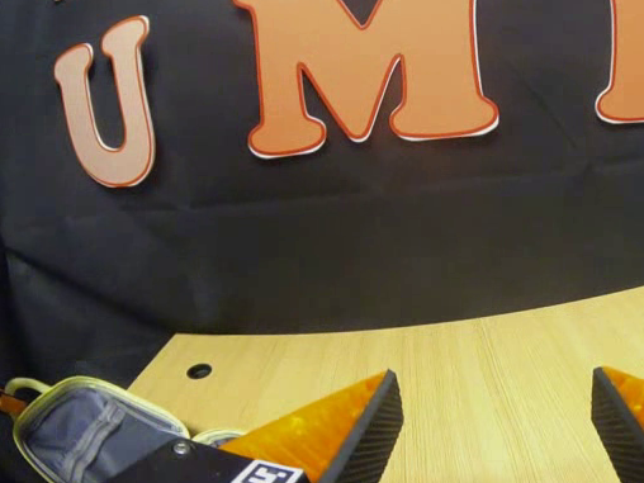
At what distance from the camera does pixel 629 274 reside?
1.911 ft

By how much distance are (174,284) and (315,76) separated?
51.2 centimetres

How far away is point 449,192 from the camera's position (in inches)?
22.40

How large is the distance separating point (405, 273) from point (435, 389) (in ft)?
0.723

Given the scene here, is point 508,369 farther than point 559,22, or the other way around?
point 508,369

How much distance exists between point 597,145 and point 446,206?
0.256 m

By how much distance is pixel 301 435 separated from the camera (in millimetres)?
115

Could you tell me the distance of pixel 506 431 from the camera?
423 millimetres

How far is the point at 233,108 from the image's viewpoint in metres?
0.567

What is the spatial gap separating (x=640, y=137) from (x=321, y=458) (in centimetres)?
64.5

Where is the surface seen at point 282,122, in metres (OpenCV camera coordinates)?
(-0.065, -0.185, 0.560)

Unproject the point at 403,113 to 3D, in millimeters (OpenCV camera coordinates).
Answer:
(103, -195, 518)

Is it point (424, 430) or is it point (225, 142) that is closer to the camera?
point (424, 430)

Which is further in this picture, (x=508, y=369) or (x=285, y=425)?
(x=508, y=369)

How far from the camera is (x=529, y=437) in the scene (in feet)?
1.311

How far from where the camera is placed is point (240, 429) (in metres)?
0.559

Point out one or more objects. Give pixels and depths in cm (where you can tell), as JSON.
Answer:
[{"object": "table", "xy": [508, 364], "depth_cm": 54.6}, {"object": "open suitcase", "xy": [89, 434]}]

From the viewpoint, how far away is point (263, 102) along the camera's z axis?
0.551 metres
